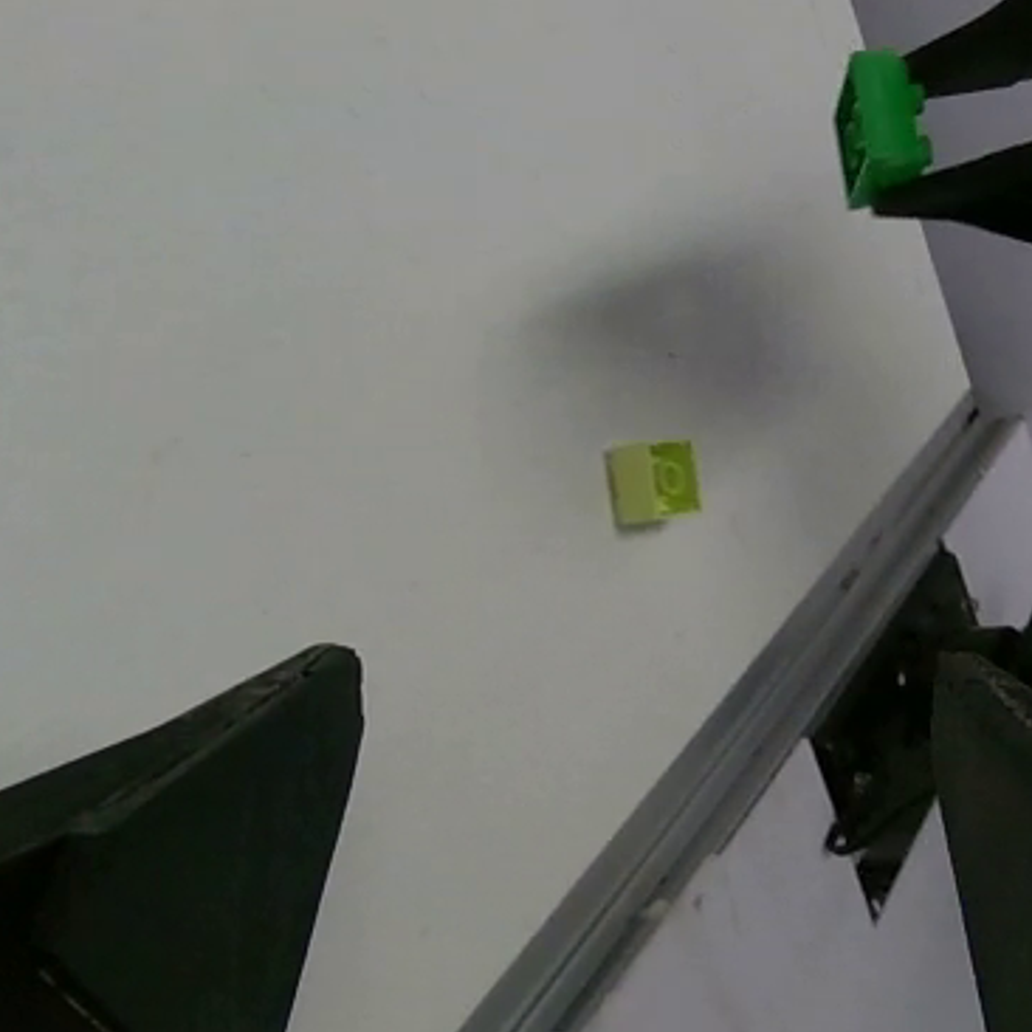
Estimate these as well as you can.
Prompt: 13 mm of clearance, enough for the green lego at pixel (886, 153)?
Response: No

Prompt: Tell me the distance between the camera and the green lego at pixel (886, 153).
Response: From the viewpoint of this photo, the green lego at pixel (886, 153) is 340 mm away.

